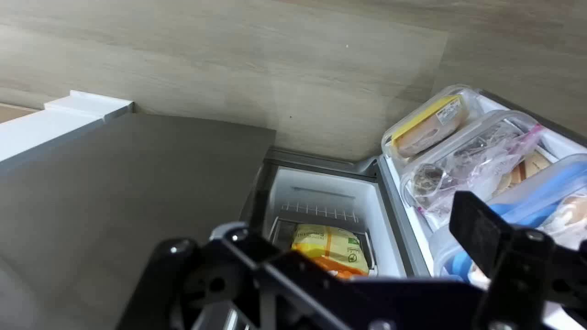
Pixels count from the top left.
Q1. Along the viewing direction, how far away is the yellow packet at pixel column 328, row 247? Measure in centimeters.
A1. 89.7

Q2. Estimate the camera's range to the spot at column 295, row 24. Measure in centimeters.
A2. 94.1

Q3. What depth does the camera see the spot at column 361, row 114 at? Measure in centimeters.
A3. 104.9

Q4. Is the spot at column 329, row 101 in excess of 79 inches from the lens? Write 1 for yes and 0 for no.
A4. 0

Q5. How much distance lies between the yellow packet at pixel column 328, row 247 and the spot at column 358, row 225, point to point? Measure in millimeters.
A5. 172

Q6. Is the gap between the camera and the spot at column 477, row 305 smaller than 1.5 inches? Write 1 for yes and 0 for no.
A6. 0

